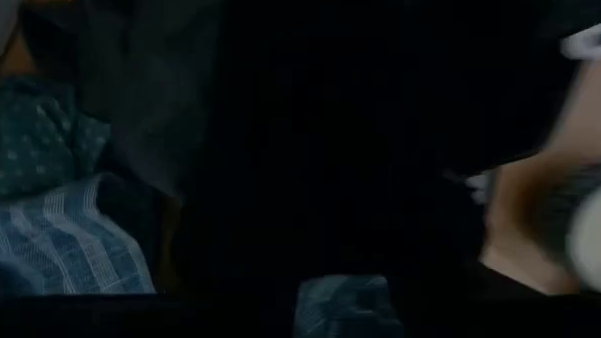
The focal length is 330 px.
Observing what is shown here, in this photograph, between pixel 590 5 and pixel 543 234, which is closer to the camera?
pixel 590 5

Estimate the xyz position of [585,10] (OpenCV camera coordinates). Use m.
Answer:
(0.110, -0.061, 0.121)

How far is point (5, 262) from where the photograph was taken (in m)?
0.14

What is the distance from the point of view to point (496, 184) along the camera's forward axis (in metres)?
0.17

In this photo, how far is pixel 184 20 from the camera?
0.13 metres

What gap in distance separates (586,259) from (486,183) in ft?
0.18

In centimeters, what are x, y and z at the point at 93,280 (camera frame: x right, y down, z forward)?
(-9.2, 5.0, 14.6)

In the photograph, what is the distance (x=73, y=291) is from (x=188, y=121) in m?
0.09

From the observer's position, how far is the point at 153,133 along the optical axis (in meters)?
0.14

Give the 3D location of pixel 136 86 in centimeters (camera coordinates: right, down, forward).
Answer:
(-7.0, -3.5, 13.9)

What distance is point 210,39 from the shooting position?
13.0 cm

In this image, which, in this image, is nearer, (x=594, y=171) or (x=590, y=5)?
(x=590, y=5)

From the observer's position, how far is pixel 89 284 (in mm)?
145

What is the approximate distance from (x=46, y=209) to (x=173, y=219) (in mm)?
53

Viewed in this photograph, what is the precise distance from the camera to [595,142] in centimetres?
16.1

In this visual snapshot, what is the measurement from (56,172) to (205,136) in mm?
77

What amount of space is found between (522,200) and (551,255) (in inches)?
1.26

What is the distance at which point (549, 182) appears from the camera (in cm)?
16.9

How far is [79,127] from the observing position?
16.0 centimetres

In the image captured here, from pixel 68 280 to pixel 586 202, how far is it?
24.1cm
